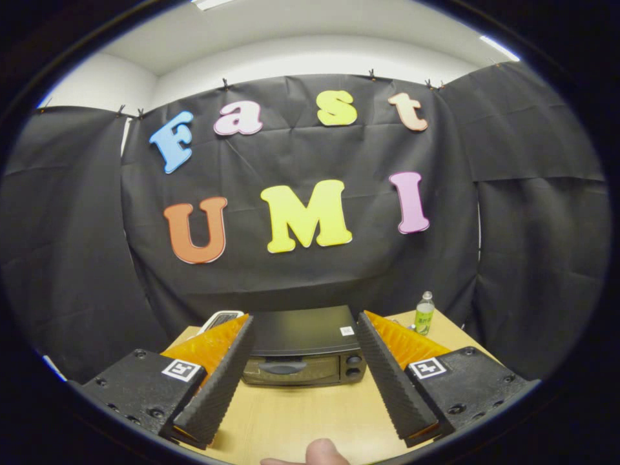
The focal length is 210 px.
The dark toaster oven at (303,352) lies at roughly 39.6 centimetres from the camera.
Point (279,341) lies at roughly 44.9 centimetres from the camera.
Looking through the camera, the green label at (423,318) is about 54.9 centimetres away.
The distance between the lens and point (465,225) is 83.7 centimetres.
